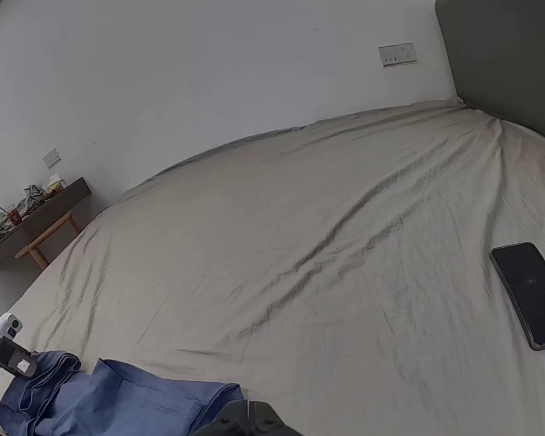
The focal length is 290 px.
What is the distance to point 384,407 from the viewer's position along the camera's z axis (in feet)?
0.67

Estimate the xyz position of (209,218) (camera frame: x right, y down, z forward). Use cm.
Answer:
(-16.0, -0.2, 72.7)

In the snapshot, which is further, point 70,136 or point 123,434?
point 70,136

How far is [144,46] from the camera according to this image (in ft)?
4.17

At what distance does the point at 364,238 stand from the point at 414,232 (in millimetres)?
80

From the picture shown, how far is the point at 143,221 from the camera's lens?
927 mm

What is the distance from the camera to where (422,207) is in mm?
465

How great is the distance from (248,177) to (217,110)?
704 mm

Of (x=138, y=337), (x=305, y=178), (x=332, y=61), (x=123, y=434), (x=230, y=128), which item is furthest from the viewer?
(x=230, y=128)

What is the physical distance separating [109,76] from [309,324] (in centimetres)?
169.6

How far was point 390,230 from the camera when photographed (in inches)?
17.20

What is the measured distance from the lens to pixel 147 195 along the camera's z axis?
1.28 meters

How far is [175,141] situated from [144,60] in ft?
1.63

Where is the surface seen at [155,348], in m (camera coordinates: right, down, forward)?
(-0.171, 0.186, 0.361)

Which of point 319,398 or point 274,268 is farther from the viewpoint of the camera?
point 274,268

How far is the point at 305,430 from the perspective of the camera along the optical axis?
0.21 meters

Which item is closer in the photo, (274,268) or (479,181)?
(274,268)

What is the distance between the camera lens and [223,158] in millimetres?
1314

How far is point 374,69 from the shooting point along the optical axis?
4.013 feet

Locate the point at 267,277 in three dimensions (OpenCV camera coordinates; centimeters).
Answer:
(-0.7, 9.0, 42.7)

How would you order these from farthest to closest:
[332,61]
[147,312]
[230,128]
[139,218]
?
[230,128] → [332,61] → [139,218] → [147,312]

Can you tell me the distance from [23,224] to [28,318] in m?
0.90

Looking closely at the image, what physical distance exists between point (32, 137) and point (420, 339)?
7.840 feet
